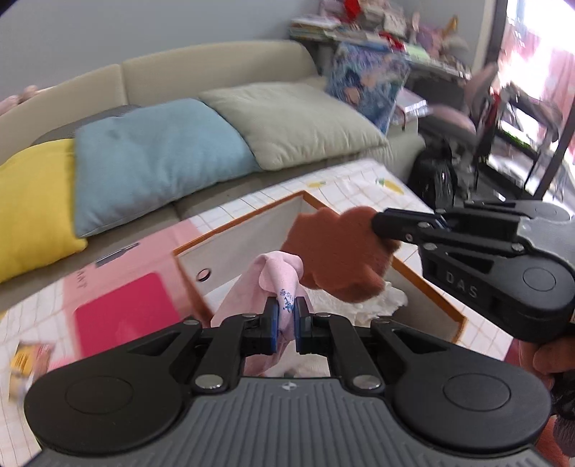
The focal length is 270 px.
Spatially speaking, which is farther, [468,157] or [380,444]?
[468,157]

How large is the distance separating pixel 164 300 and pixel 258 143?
17.24 inches

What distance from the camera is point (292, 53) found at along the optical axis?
1.157 m

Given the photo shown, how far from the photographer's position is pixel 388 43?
3.118 ft

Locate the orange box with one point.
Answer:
(428, 287)

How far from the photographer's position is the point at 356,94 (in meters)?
0.841

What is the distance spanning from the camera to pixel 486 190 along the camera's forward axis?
1570mm

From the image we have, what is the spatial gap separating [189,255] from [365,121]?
662 millimetres

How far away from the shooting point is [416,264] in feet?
1.517

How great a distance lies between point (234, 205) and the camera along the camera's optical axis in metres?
0.546

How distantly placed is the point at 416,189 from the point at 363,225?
0.911 m

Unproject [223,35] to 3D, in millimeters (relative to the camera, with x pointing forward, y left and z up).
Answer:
(1044, 333, 1047)

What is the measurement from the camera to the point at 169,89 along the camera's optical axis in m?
0.909

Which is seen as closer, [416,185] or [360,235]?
[360,235]

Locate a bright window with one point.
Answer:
[532, 72]

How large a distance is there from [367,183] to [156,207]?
48.8 cm

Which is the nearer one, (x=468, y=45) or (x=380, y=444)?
(x=380, y=444)

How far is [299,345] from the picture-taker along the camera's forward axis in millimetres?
100

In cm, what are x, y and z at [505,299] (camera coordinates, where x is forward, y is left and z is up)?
(7.7, -8.5, -2.3)
